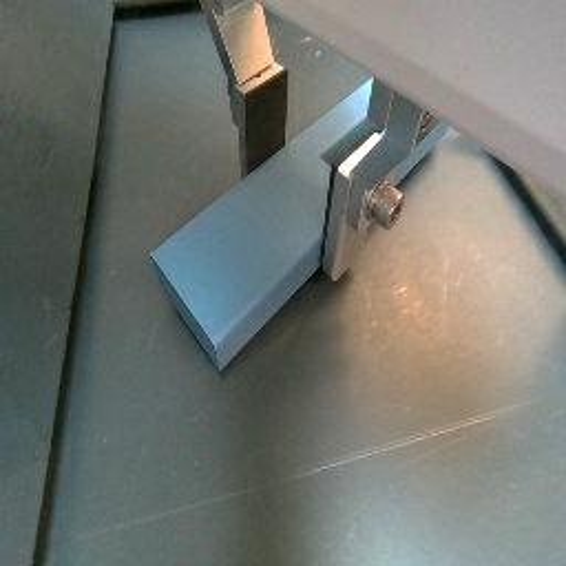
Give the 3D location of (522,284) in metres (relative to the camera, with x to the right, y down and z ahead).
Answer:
(0.106, 0.000, 0.148)

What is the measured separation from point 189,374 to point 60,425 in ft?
0.146

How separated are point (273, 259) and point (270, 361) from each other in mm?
29

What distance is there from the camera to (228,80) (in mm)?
127

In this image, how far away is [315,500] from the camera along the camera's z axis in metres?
0.108

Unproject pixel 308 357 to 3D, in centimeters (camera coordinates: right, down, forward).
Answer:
(1.2, 2.0, 13.1)

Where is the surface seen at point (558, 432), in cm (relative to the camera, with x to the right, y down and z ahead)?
(9.8, 3.8, 12.0)

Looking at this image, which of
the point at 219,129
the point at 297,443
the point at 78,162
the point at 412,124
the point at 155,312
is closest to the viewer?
the point at 412,124

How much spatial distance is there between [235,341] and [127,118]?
136mm

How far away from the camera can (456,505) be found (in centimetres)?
10.8

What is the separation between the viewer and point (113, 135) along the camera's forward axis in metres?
0.187

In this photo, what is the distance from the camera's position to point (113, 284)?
0.143 meters

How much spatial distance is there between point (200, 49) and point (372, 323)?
0.182m

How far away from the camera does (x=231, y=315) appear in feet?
0.366

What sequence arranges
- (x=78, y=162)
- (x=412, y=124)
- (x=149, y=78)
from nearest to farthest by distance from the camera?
(x=412, y=124) → (x=78, y=162) → (x=149, y=78)

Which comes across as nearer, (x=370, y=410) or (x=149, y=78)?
(x=370, y=410)

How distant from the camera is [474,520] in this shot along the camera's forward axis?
0.107 m

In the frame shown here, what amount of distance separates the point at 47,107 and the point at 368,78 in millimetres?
180

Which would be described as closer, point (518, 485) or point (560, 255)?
point (518, 485)

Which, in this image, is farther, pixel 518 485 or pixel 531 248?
pixel 531 248

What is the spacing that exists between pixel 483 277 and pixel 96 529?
16.2 centimetres

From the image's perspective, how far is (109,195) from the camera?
0.167 metres

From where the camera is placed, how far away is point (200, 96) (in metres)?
0.206
